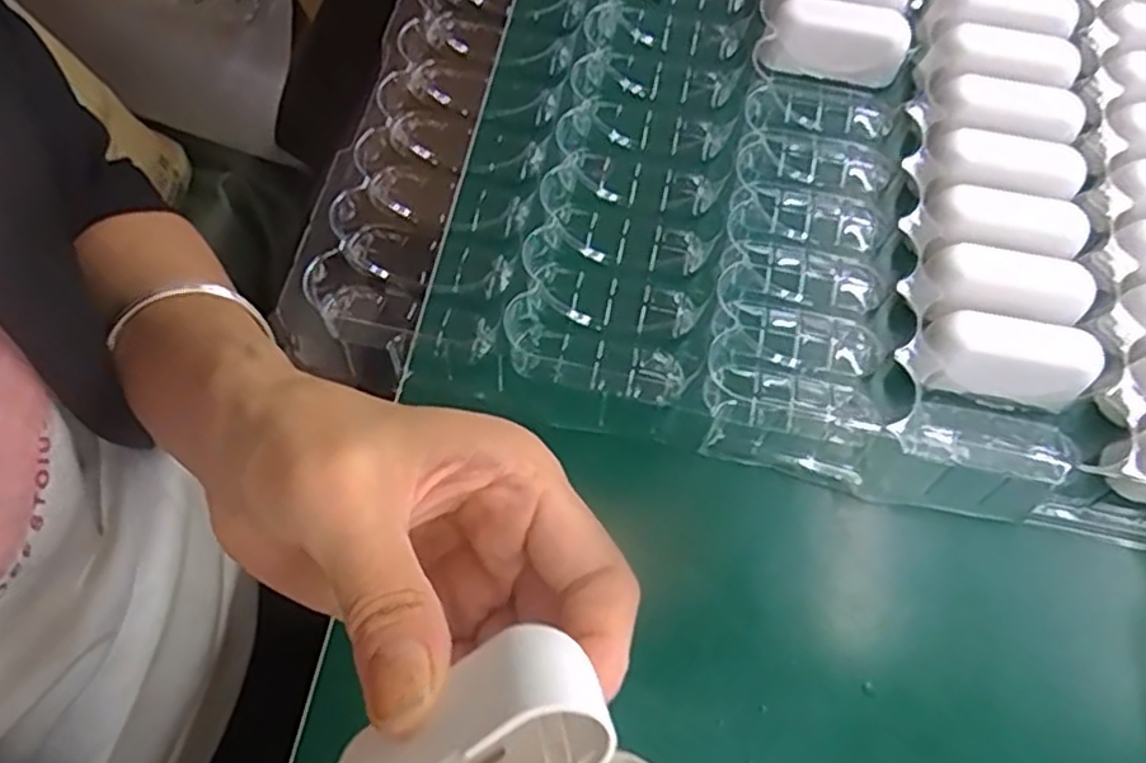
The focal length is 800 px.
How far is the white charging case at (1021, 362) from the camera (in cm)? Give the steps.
Edge pixels: (920, 342), (1102, 372)
Real size ≈ 7.0 cm
Size in the image = √((1102 - 920)² + (372 - 342)²) = 184 px
Distance = focal length · real size / size in the image = 800 · 7.0 / 184 = 30.4 cm
